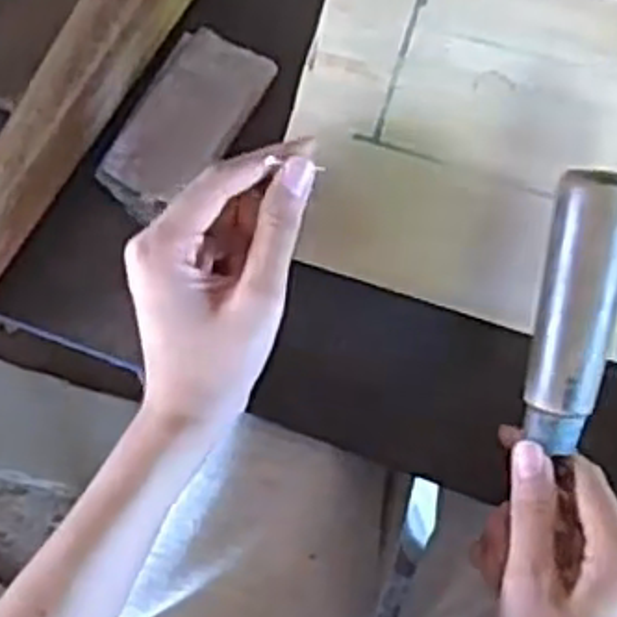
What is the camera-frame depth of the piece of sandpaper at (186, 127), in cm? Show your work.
Opposite edges: (237, 47), (129, 215)
True span across the view: about 9.7 cm
Span in pixels = sqrt((237 - 129)^2 + (215 - 47)^2) = 200 px
Focal length: about 1090 px
Distance = focal length * true span / span in pixels = 1090 * 9.7 / 200 = 52.9 cm
